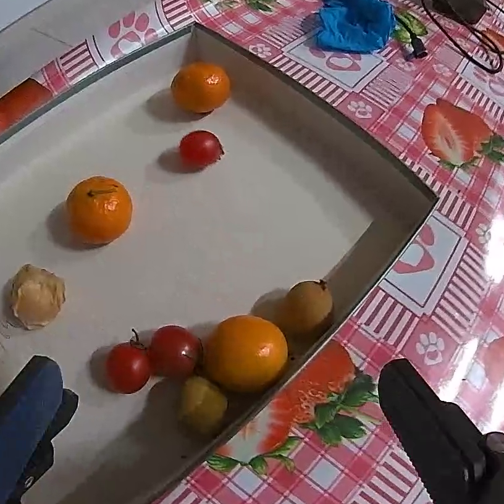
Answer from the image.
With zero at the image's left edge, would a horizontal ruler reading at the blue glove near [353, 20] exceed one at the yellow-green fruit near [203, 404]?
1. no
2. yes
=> 2
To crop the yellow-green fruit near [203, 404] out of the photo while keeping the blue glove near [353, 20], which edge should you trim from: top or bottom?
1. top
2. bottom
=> 2
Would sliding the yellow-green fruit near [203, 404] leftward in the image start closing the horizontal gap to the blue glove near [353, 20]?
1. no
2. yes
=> 1
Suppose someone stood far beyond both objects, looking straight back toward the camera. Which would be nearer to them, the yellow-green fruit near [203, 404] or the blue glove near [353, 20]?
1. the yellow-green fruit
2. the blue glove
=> 2
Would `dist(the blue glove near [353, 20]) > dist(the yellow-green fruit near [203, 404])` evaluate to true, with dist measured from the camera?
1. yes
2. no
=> 1
